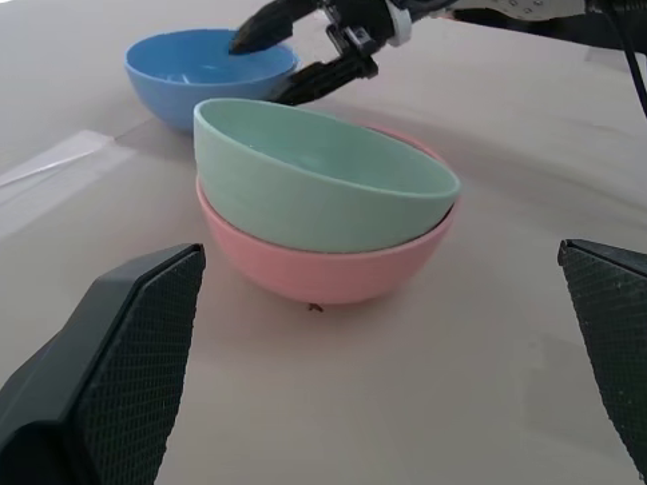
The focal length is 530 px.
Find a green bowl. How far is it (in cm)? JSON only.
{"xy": [306, 181], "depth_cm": 20.8}
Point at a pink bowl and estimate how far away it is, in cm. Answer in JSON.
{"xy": [306, 277], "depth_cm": 23.5}
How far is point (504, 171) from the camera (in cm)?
40.7
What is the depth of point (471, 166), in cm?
41.1
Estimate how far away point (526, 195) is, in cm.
38.2
